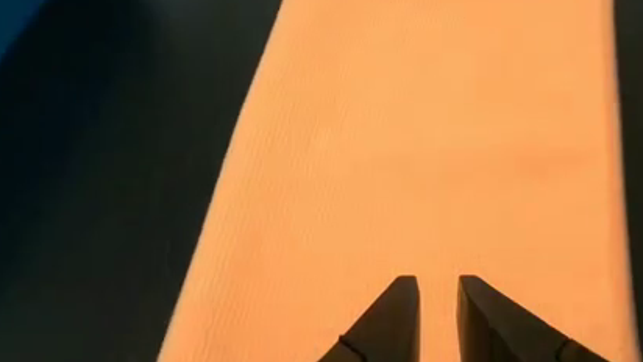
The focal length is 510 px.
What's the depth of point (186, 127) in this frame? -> 9.5 in
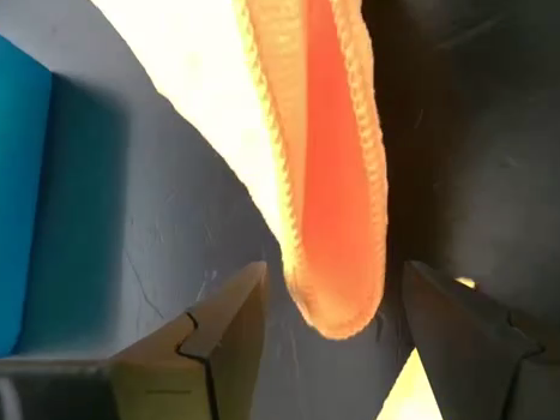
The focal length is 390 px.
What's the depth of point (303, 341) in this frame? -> 6.3 in
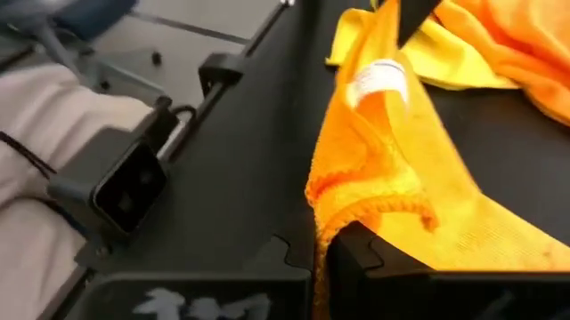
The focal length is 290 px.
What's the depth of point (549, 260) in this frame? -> 6.2 in
